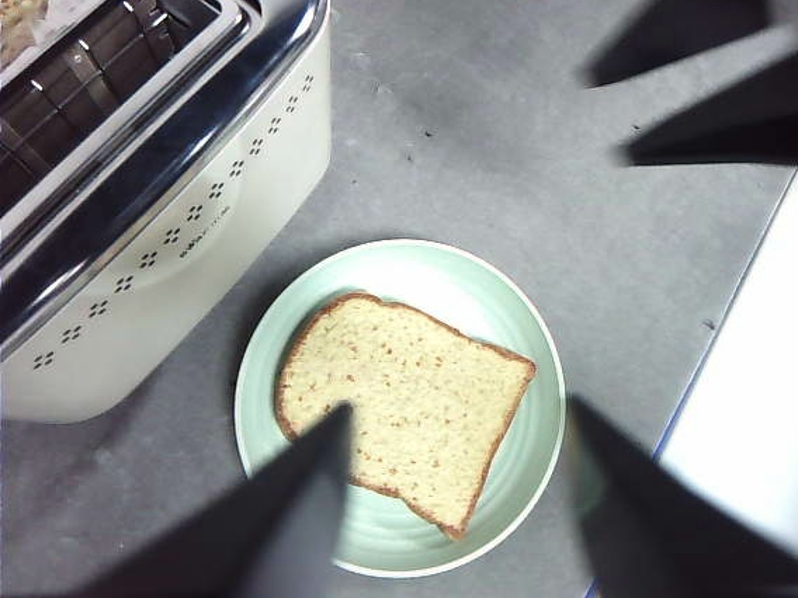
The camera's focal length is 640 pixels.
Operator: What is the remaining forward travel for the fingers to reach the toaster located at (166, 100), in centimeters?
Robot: 15.0 centimeters
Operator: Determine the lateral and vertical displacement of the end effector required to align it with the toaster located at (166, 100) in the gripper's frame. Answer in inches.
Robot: 4.5 inches to the left; 1.7 inches up
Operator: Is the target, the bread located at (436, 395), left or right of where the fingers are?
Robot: left
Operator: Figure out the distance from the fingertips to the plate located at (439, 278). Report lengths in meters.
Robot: 0.312 meters
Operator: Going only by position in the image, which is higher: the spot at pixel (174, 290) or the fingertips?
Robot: the spot at pixel (174, 290)
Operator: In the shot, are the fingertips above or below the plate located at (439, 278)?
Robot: below
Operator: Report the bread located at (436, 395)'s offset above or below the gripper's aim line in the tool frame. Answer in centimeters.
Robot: 14.2 centimeters down
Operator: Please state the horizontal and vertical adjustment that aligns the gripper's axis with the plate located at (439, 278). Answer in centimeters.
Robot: 1.6 centimeters to the left; 9.2 centimeters down
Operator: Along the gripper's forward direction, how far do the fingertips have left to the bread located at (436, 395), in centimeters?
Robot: 23.2 centimeters
